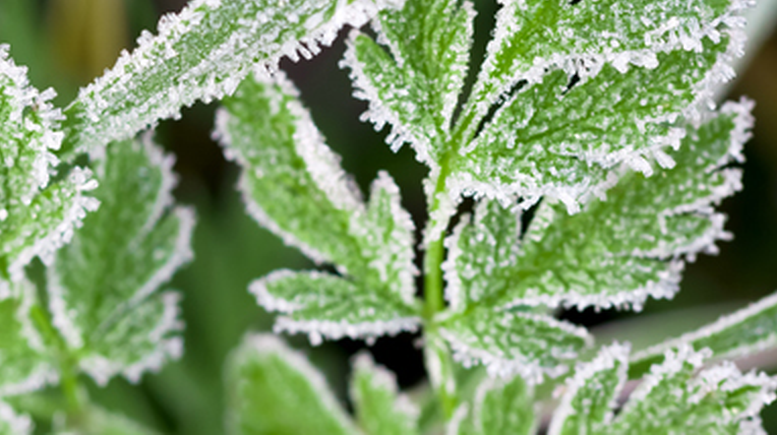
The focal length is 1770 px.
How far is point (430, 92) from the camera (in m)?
0.14
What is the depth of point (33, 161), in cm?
13.7
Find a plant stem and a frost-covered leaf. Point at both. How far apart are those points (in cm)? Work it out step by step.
Plant stem: pixel (436, 295), depth ≈ 14.6 cm
Frost-covered leaf: pixel (590, 251), depth ≈ 14.3 cm
Offset in the image plane ≈ 1.3 cm
Depth offset = 14.6 − 14.3 = 0.3 cm
Straight-line distance = √(offset in the image plane² + depth offset²) = √(1.3² + 0.3²) = 1.3 cm
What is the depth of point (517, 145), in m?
0.14
